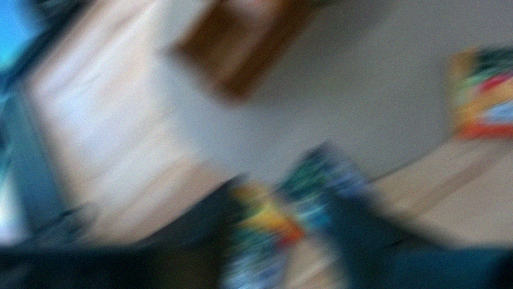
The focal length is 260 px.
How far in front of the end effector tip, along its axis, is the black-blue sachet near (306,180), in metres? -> About 0.125 metres.
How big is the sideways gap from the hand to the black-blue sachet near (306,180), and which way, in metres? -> 0.036 metres to the right.
